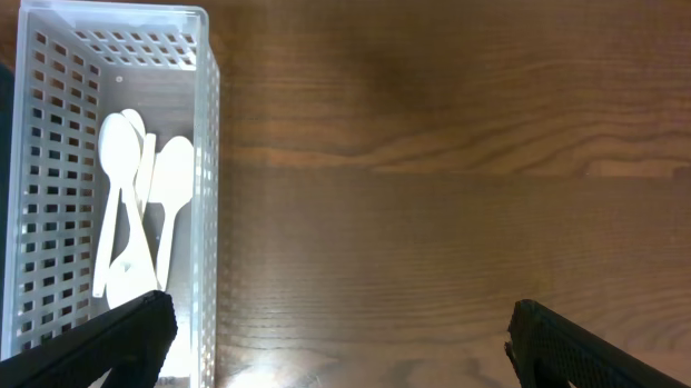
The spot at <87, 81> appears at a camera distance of 300 millimetres.
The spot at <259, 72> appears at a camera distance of 343 millimetres.
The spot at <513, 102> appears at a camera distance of 369 millimetres.
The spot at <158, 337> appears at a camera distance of 90 millimetres.
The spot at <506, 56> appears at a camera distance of 370 millimetres.
